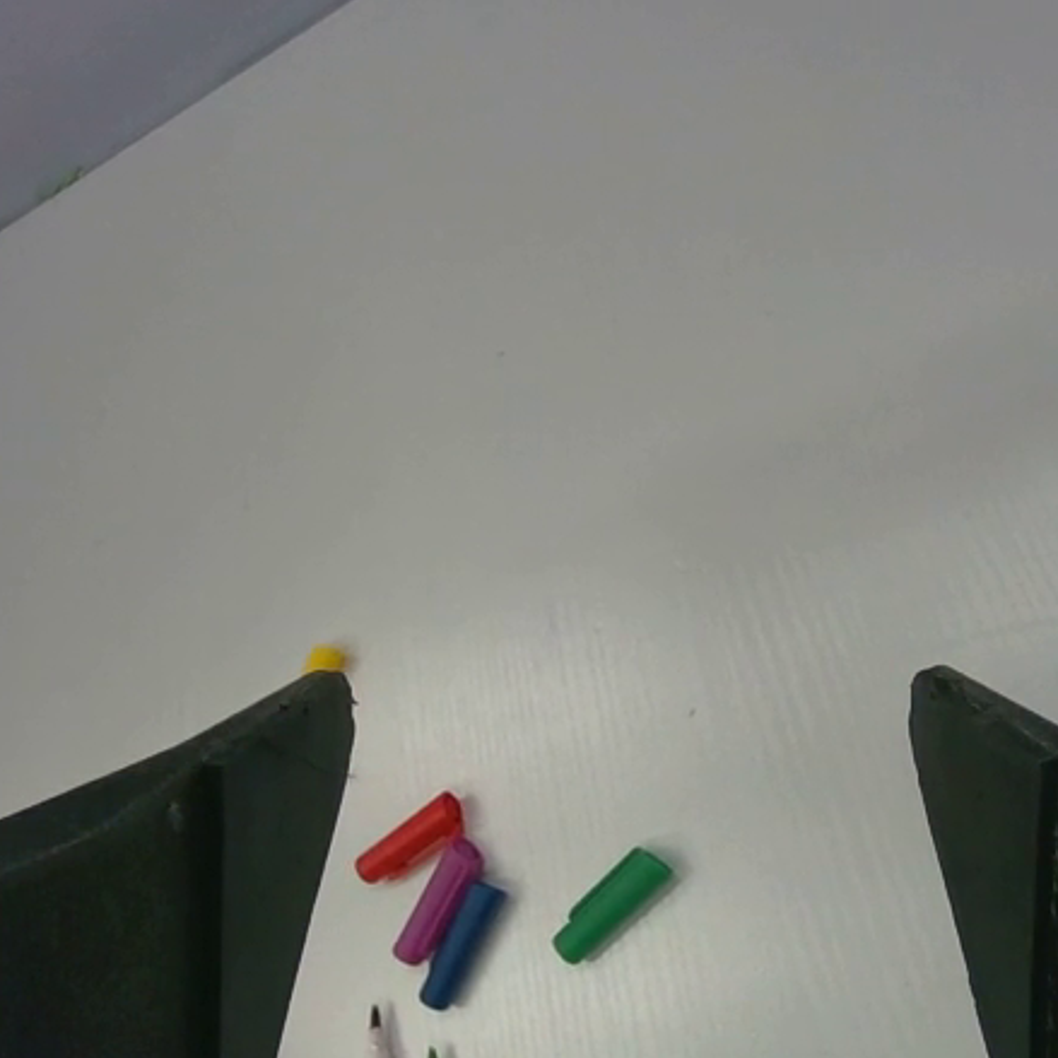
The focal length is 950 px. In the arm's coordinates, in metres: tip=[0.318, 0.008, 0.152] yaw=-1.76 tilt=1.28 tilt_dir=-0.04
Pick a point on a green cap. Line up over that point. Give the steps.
Green cap: pixel (644, 876)
Going straight down, the gripper lands at: (845, 796)
Error right in the picture ≈ -0.058 m
Error up in the picture ≈ -0.020 m
Picture right, in the arm's axes = (cos(yaw), sin(yaw)) = (cos(-1.76), sin(-1.76)) = (-0.188, -0.982)
Picture up, in the arm's axes = (-sin(yaw), cos(yaw)) = (0.982, -0.188)
Move = error right × picture right + error up × picture up = -0.058 × (-0.188, -0.982) + (-0.020) × (0.982, -0.188) = (-0.009, 0.061) m
New position = tip + move = (0.318, 0.008) + (-0.009, 0.061) = (0.309, 0.069) m
Length of the move = √((-0.009)² + 0.061²) = 0.062 m
Already lined up (within 0.02 m)? 0.062 ≥ 0.02, so no
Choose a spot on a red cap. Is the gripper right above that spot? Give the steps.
Red cap: pixel (435, 823)
Going straight down, the gripper lands at: (845, 796)
Error right in the picture ≈ -0.134 m
Error up in the picture ≈ -0.001 m
Picture right, in the arm's axes = (cos(yaw), sin(yaw)) = (cos(-1.76), sin(-1.76)) = (-0.188, -0.982)
Picture up, in the arm's axes = (-sin(yaw), cos(yaw)) = (0.982, -0.188)
Move = error right × picture right + error up × picture up = -0.134 × (-0.188, -0.982) + (-0.001) × (0.982, -0.188) = (0.024, 0.132) m
New position = tip + move = (0.318, 0.008) + (0.024, 0.132) = (0.342, 0.140) m
Length of the move = √(0.024² + 0.132²) = 0.134 m
Lined up (within 0.02 m)? 0.134 ≥ 0.02, so no
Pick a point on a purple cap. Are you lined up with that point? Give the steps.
Purple cap: pixel (461, 863)
Going straight down, the gripper lands at: (845, 796)
Error right in the picture ≈ -0.122 m
Error up in the picture ≈ -0.015 m
Picture right, in the arm's axes = (cos(yaw), sin(yaw)) = (cos(-1.76), sin(-1.76)) = (-0.188, -0.982)
Picture up, in the arm's axes = (-sin(yaw), cos(yaw)) = (0.982, -0.188)
Move = error right × picture right + error up × picture up = -0.122 × (-0.188, -0.982) + (-0.015) × (0.982, -0.188) = (0.008, 0.123) m
New position = tip + move = (0.318, 0.008) + (0.008, 0.123) = (0.326, 0.131) m
Length of the move = √(0.008² + 0.123²) = 0.123 m
Lined up (within 0.02 m)? 0.123 ≥ 0.02, so no
